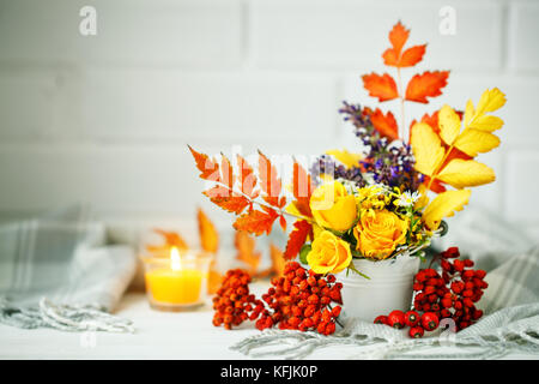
<question>For real, which is bigger: the rowan berry cluster at pixel (446, 293) or the white ceramic pot? Answer in JSON.</question>
<answer>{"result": "rowan berry cluster"}</answer>
<question>5.5 centimeters wide hole, the glass candle holder pass or not
Answer in JSON.</question>
<answer>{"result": false}</answer>
<question>Tell me the width of the rowan berry cluster at pixel (446, 293) in the real world. [cm] Answer in JSON.</question>
<answer>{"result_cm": 8}</answer>
<question>How long is the yellow autumn leaf at pixel (466, 173) from one end to the other? [cm] Answer in JSON.</question>
<answer>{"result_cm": 6}</answer>
<question>Looking at the picture, what's the actual width of the yellow autumn leaf at pixel (466, 173)? [cm] Answer in JSON.</question>
<answer>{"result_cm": 3}</answer>
<question>Please estimate the real-world length of the yellow candle wax, taking its longest visible dimension. [cm] Answer in JSON.</question>
<answer>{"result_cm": 7}</answer>
